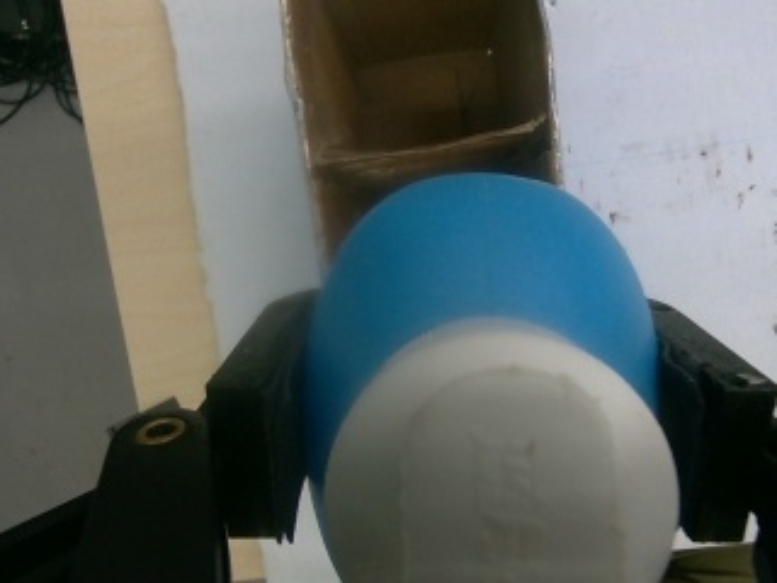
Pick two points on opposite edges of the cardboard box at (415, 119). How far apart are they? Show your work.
Real size ≈ 10.5 cm
Edge pixels: (301, 130), (552, 107)
Size in pixels = √((552 - 301)² + (130 - 107)²) = 252 px
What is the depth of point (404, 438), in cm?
6.1
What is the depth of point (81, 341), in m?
1.136
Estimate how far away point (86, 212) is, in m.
1.103
